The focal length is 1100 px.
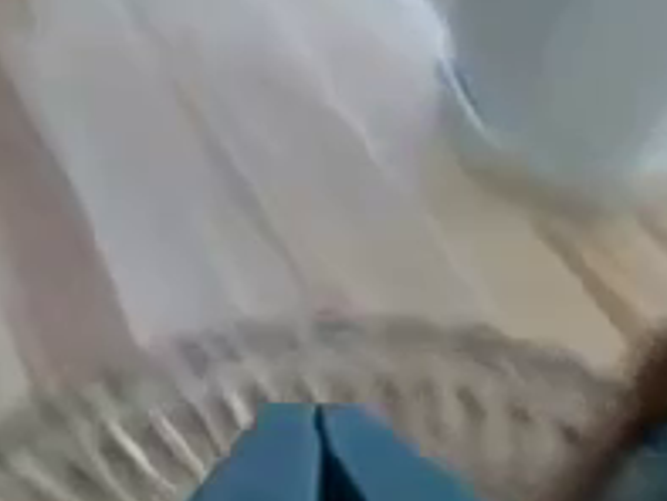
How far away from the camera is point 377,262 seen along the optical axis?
17.84 inches

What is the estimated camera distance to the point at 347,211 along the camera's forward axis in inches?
18.72

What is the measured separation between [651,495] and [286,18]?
361mm

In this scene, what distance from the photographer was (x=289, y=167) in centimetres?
49.7

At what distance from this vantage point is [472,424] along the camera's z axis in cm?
38.7

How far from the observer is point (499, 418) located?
0.390 meters

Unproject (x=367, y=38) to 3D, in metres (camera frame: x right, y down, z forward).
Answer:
(0.016, -0.112, 0.581)

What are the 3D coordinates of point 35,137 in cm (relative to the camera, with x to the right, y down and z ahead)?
(-14.1, -5.4, 50.4)

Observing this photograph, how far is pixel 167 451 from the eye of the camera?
36.8 centimetres

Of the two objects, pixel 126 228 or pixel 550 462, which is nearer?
pixel 550 462

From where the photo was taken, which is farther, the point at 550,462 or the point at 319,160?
the point at 319,160

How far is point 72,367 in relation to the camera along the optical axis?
0.399m

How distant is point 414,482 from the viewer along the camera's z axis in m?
0.086

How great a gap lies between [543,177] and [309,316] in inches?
5.15

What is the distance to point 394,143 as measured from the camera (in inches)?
20.26

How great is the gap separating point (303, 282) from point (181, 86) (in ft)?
0.496

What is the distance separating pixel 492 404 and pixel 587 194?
13.1cm

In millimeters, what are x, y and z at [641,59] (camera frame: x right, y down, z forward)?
(118, -74, 438)

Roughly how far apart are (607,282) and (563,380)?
65mm

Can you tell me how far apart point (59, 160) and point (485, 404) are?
0.224 metres
